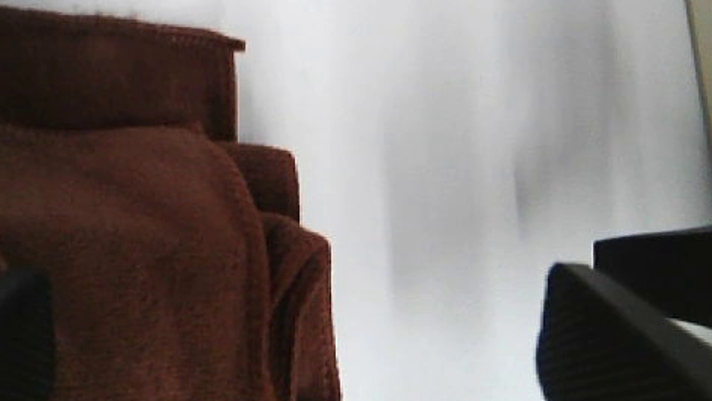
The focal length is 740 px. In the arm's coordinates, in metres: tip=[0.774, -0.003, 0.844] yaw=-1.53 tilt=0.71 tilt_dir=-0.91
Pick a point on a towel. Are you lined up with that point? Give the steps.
Towel: at (91, 249)
Spot straight below the gripper: (139, 266)
Error right in the image ≈ -0.011 m
Error up in the image ≈ 0.004 m
Image right, in the arm's axes = (cos(yaw), sin(yaw)) = (cos(-1.53), sin(-1.53)) = (0.041, -0.999)
Image up, in the arm's axes = (-sin(yaw), cos(yaw)) = (0.999, 0.041)
Move = error right * image right + error up * image up = -0.011 * (0.041, -0.999) + 0.004 * (0.999, 0.041) = (0.004, 0.011) m
Target = tip + move = (0.774, -0.003) + (0.004, 0.011) = (0.778, 0.008) m
Length of the move = sqrt(0.004^2 + 0.011^2) = 0.012 m
Lined up (within 0.02 m)? 0.012 < 0.02, so yes
